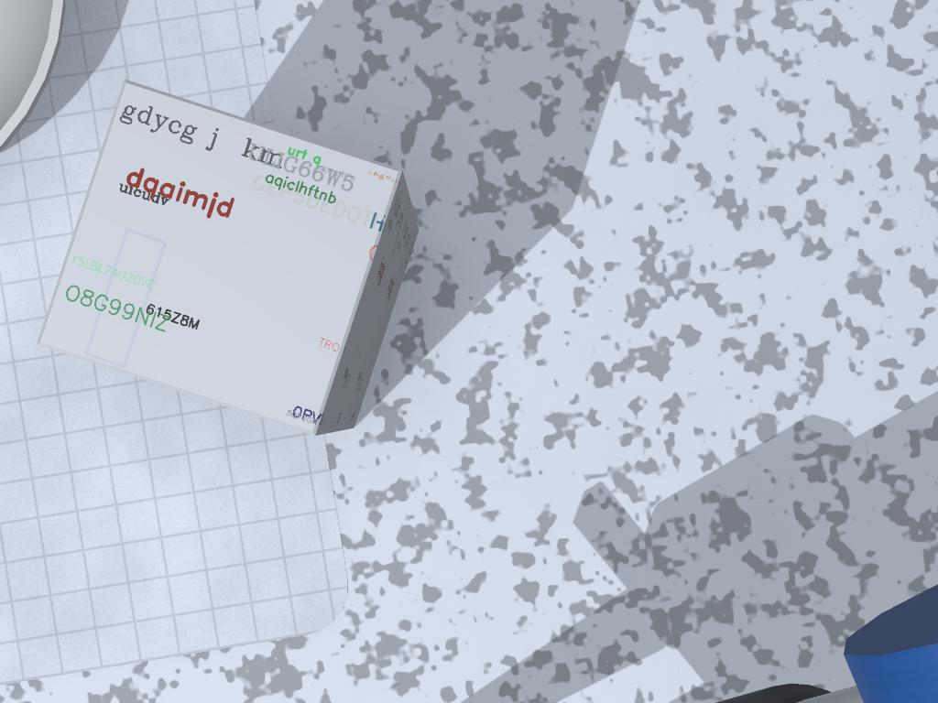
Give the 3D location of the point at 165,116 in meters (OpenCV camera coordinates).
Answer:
(-0.072, -0.055, 0.528)

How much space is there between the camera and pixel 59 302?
52.7 cm

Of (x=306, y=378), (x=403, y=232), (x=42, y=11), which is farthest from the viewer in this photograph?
(x=42, y=11)

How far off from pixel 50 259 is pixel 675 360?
0.660ft

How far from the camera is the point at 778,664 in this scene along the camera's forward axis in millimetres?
710

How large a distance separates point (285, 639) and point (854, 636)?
327 millimetres

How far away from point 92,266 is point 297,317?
1.96 inches

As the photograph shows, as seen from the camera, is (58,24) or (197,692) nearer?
(58,24)

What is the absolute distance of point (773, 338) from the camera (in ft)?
2.338

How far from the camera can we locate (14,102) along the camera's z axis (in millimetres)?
687

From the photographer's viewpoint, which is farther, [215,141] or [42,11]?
[42,11]

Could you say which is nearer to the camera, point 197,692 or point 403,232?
point 403,232

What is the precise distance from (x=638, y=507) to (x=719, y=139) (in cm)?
12.0

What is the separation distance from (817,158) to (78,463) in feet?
0.834

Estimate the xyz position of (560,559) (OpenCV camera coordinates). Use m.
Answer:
(0.029, 0.066, 0.711)

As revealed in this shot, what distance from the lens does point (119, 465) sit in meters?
0.711

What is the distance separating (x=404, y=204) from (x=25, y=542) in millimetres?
203

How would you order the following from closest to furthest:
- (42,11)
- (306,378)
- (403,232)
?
(306,378) < (403,232) < (42,11)

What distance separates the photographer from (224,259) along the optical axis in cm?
52.7

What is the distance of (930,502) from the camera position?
0.711 m

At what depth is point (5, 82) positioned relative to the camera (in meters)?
0.698

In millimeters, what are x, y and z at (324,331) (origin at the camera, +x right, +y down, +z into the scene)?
(-34, -5, 527)

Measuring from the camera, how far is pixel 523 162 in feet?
2.342
